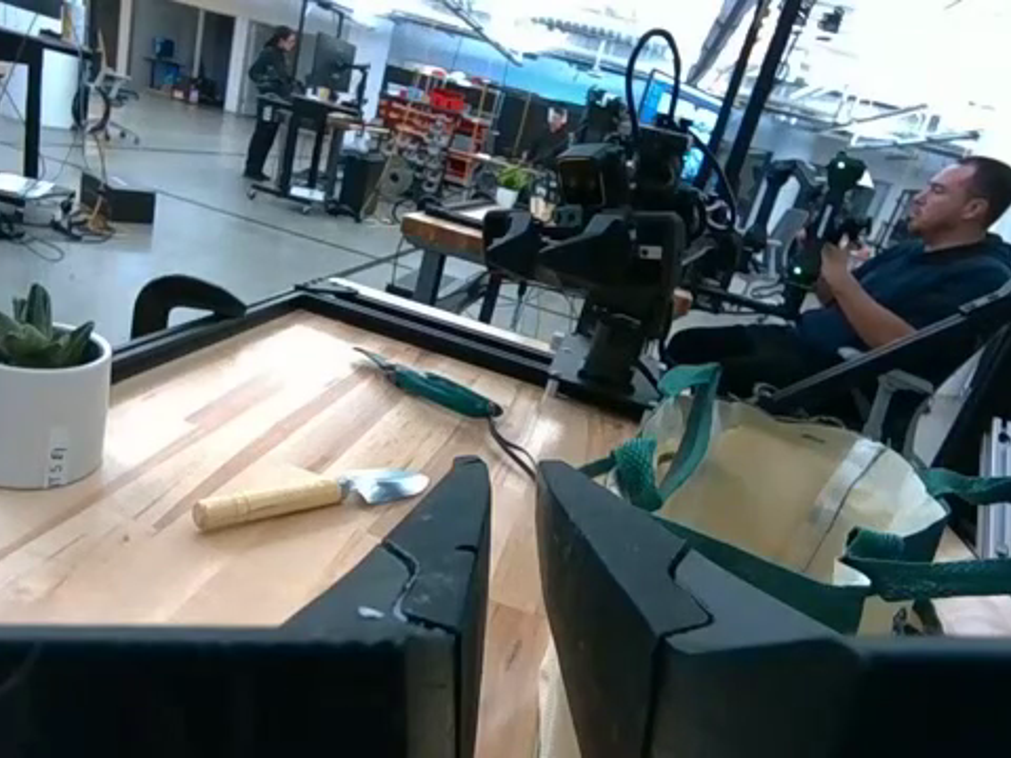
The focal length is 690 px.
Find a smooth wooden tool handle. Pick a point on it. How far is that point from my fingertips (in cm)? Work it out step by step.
Where the fingertips would meet: pixel (523, 504), depth ≈ 11.0 cm
Smooth wooden tool handle: pixel (260, 504), depth ≈ 40.8 cm
Ahead = object depth - fingertip depth = 40.8 - 11.0 = 29.8 cm
Right of the fingertips ≈ -13.0 cm
Down from the fingertips ≈ 5.2 cm
Total distance = sqrt(ahead^2 + right^2 + down^2) = sqrt(29.8^2 + (-13.0)^2 + 5.2^2) = 32.9 cm
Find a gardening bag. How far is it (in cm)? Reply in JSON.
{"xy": [765, 472], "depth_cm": 35.7}
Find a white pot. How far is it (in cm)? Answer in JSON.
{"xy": [30, 409], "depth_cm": 37.7}
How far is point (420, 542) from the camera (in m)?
0.075
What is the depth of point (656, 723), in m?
0.064
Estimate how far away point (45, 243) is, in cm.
414.7
